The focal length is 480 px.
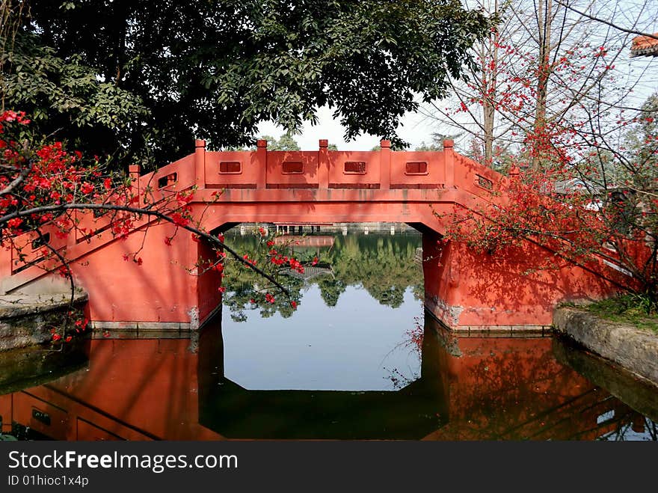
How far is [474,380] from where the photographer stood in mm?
6750

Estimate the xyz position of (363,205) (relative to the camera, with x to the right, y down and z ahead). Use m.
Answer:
(0.62, -0.74, 8.61)

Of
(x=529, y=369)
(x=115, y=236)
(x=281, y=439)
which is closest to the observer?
(x=281, y=439)

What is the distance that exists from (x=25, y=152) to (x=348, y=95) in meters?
9.14

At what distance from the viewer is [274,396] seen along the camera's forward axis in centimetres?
628

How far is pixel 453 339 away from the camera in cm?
866

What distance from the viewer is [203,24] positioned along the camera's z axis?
1041cm

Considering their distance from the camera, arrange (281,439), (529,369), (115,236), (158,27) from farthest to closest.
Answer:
(158,27) → (115,236) → (529,369) → (281,439)

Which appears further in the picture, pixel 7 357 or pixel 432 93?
pixel 432 93

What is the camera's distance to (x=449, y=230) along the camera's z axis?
8.52 metres

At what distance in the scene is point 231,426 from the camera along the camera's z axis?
5371 millimetres

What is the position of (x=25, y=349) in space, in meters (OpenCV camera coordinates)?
(-4.86, 1.65, 7.69)

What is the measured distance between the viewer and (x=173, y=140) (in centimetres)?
1112

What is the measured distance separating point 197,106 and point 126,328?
553 centimetres

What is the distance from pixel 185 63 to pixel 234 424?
24.3 ft

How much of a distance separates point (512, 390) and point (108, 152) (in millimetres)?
9465

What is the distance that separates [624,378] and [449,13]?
269 inches

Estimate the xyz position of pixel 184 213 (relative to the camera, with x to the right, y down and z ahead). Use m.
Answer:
(-1.20, -0.27, 3.99)

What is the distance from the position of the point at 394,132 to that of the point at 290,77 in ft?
12.8

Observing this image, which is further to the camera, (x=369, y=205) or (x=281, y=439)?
(x=369, y=205)

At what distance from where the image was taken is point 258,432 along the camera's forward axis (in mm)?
5176

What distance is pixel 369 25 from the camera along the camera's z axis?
8.56 meters
